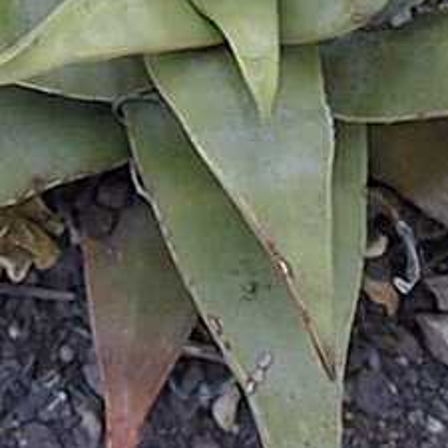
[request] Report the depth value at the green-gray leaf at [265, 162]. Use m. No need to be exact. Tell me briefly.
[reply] The green-gray leaf at [265, 162] sits 1.14 meters from the camera.
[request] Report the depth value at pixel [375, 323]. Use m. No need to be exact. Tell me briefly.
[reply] Pixel [375, 323] sits 1.34 meters from the camera.
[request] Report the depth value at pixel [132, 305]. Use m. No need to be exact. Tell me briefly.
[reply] Pixel [132, 305] sits 1.26 meters from the camera.
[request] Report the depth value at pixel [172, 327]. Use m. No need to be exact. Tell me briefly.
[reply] Pixel [172, 327] sits 1.25 meters from the camera.
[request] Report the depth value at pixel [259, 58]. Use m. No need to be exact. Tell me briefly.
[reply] Pixel [259, 58] sits 1.12 meters from the camera.
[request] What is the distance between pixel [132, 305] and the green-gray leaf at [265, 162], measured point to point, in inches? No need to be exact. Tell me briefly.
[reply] The distance separating pixel [132, 305] and the green-gray leaf at [265, 162] is roughly 6 inches.
